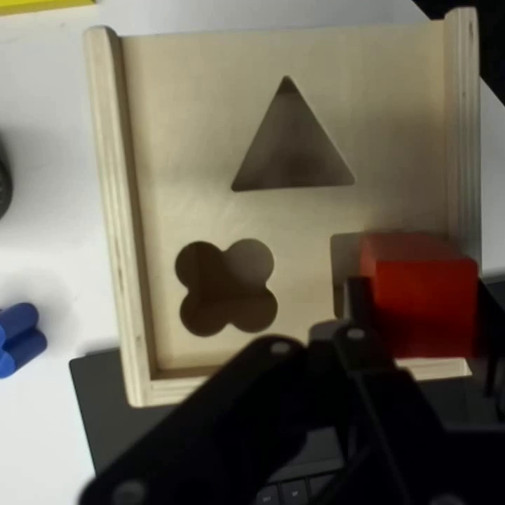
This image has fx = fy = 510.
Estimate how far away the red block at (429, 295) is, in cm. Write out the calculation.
True size ≈ 2.9 cm
Edge pixels: (373, 295), (476, 295)
Apparent size = 476 − 373 = 103 px
Depth = focal length × true size ÷ apparent size = 510 × 2.9 ÷ 103 = 14.4 cm
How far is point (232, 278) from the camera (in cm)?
20.8
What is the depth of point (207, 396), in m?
0.102
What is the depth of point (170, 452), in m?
0.088
